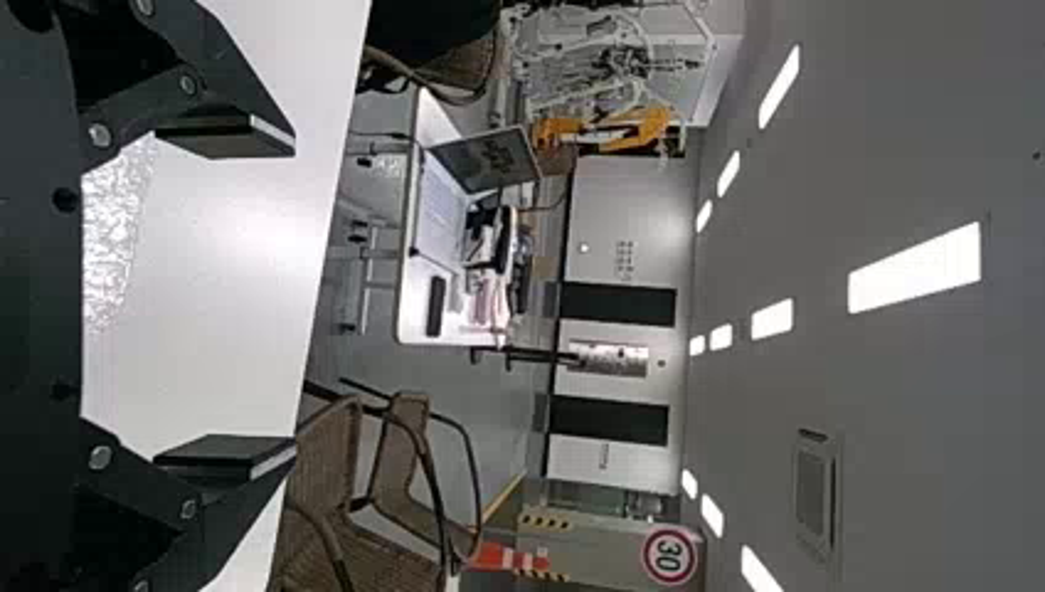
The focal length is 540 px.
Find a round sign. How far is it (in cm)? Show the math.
Position in the image: (669, 548)
Edges: (642, 557), (696, 557)
Span in the image = 696 - 642 = 54 px
True span ≈ 44.0 cm
Distance from the camera = focal length × true span / span in the image = 540 × 44.0 / 54 = 440.0 cm
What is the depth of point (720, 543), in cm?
631.0
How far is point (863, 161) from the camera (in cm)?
351.0
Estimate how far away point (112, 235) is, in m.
0.377
